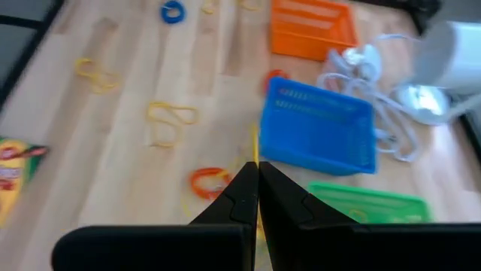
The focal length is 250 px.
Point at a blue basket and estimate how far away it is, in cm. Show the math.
Location: (318, 138)
Edge pixels: (312, 168), (330, 91)
Size in pixels = sqrt((330 - 312)^2 + (168 - 91)^2) = 79 px
Physical size ≈ 11.5 cm
Depth = focal length * physical size / size in pixels = 250 * 11.5 / 79 = 36.4 cm
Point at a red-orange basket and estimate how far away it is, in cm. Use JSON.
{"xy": [311, 22], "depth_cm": 49.1}
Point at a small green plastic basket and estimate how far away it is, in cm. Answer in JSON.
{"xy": [371, 206], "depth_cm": 31.7}
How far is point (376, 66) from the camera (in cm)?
43.5
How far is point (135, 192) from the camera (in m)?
0.303
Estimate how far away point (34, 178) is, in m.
0.291
